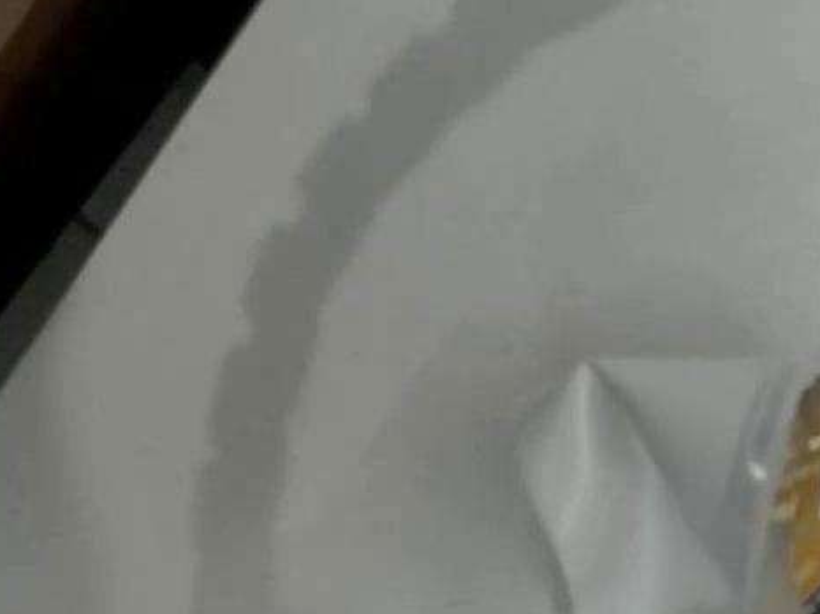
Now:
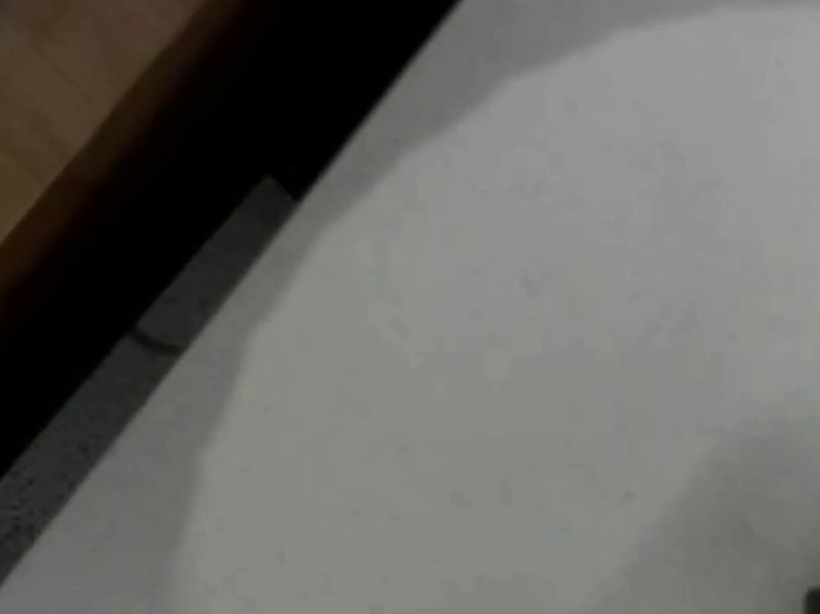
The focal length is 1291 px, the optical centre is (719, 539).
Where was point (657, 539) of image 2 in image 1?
[537, 388]
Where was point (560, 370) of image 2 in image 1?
[443, 239]
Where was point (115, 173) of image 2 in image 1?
[40, 66]
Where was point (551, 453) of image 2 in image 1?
[440, 314]
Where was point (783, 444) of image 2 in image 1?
[644, 298]
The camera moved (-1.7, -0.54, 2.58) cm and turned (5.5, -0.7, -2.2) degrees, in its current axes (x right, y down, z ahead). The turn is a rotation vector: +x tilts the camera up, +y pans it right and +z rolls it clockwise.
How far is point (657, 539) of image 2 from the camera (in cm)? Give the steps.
Match in image 1: (537, 388)
Lens distortion: small
Without the rotation = (537, 388) rotated by (-5.5, 0.7, 2.2) degrees = (558, 506)
Parallax in x = 558 - 657 = -99 px
Pixels from centre = 558 - 719 = -161 px
Depth = (focal length × move right - pixels from centre × move ahead) / parallax = (1291 × (-1.7) - (-161) × 2.58) / (-99) = (-2194.7 - (-415.38)) / (-99) = -1779.32 / (-99) = 18.0 cm
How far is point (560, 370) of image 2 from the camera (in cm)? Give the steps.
Match in image 1: (443, 239)
Lens distortion: small
Without the rotation = (443, 239) rotated by (-5.5, 0.7, 2.2) degrees = (473, 358)
Parallax in x = 473 - 560 = -87 px
Pixels from centre = 473 - 719 = -246 px
Depth = (focal length × move right - pixels from centre × move ahead) / parallax = (1291 × (-1.7) - (-246) × 2.58) / (-87) = (-2194.7 - (-634.68)) / (-87) = -1560.02 / (-87) = 17.9 cm
